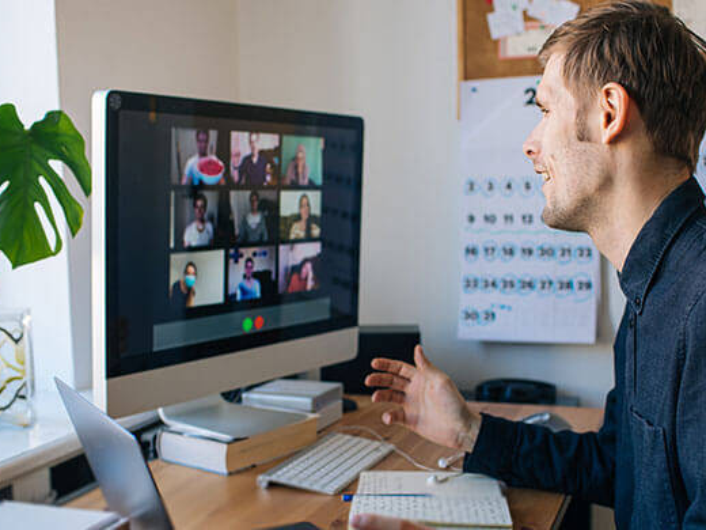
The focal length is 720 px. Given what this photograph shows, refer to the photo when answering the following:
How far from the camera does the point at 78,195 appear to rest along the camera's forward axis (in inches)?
63.8

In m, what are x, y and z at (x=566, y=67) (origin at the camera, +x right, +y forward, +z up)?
(0.32, 1.07, 0.30)

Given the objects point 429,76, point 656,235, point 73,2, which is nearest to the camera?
point 656,235

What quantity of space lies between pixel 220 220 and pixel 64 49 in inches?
22.6

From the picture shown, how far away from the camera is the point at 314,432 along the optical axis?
145 centimetres

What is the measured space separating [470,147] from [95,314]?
46.1 inches

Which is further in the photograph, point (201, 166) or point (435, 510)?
point (201, 166)

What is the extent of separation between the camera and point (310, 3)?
2.12 meters

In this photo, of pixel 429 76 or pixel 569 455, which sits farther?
pixel 429 76

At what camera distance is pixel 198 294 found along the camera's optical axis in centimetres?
130

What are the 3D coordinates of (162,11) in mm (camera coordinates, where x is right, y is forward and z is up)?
(-485, 1858, 644)

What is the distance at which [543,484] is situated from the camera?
1.21 m

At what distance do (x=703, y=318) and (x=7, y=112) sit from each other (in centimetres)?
110

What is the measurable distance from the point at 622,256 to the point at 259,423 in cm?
74

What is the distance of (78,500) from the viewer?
1.20 m

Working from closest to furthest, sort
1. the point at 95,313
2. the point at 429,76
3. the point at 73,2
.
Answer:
the point at 95,313, the point at 73,2, the point at 429,76

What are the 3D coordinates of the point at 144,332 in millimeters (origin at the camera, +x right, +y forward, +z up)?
(-348, 1221, -112)

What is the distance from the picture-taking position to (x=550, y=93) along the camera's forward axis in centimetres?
111

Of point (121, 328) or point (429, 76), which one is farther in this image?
point (429, 76)

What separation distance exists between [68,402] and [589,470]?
0.85 metres

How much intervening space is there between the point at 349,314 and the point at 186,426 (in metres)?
0.43

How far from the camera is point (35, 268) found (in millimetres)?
1614

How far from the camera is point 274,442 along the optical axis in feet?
4.45
